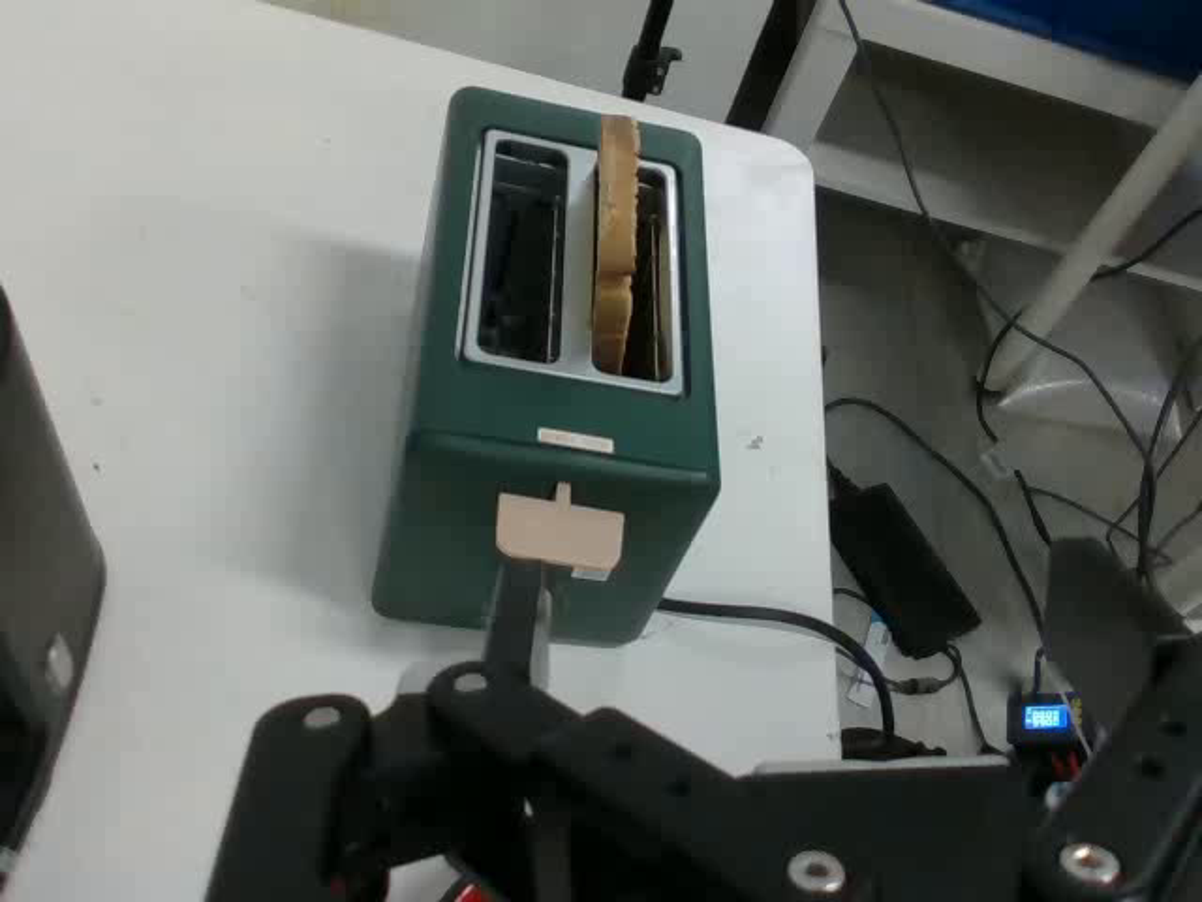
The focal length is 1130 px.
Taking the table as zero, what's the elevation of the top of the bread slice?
20.7 centimetres

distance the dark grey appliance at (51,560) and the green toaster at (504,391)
18.5 centimetres

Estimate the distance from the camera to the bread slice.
48.2 centimetres

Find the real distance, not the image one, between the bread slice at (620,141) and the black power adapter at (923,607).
92.9 centimetres

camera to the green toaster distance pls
44.8 centimetres

